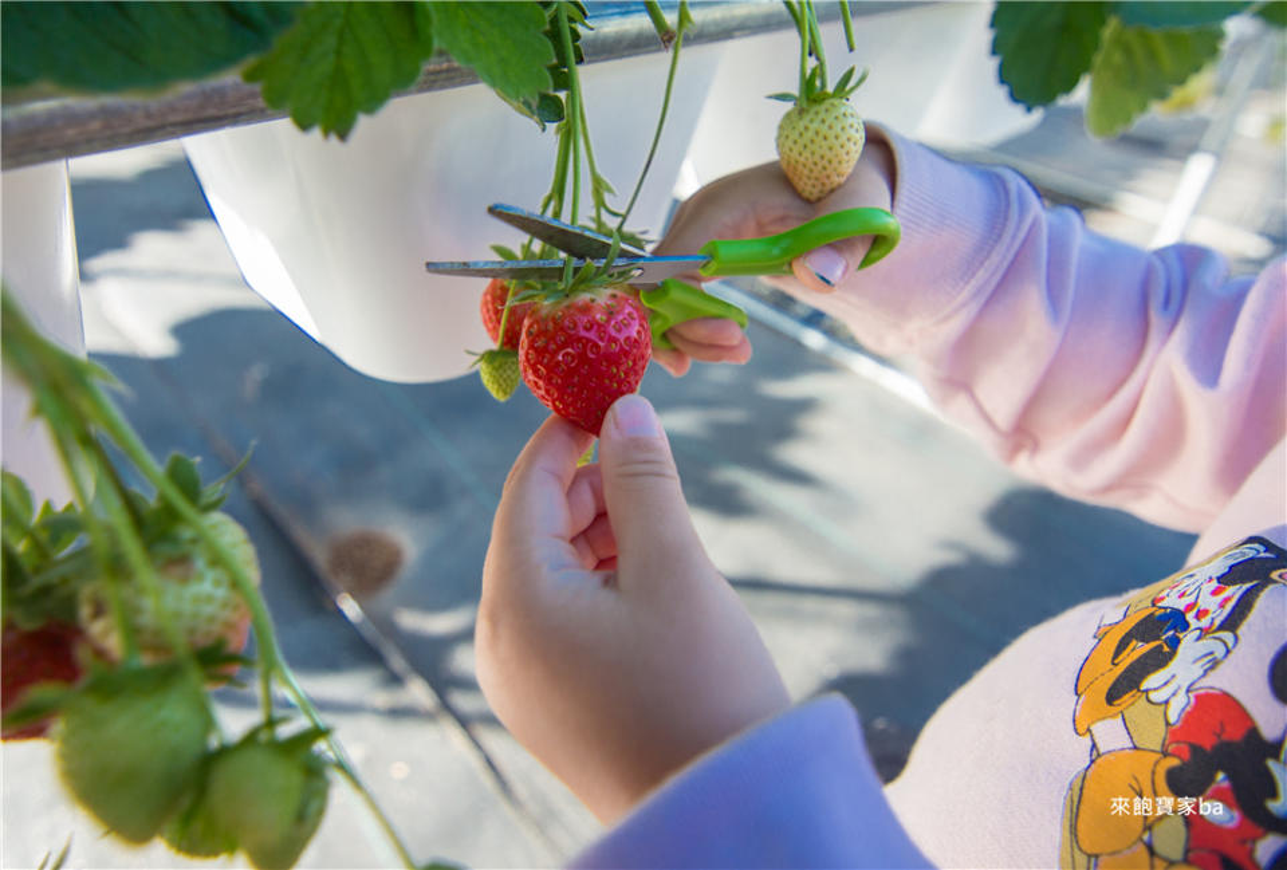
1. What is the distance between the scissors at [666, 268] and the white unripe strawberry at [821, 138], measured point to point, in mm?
Looks like 59 mm.
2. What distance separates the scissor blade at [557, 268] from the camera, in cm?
Roughly 25.8 cm.
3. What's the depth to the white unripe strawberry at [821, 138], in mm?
296 mm from the camera.
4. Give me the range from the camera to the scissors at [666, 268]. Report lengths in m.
The camera is 0.282 m from the scissors at [666, 268].
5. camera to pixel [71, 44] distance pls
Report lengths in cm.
Depth: 15.6 cm.
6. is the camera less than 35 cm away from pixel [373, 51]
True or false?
True.
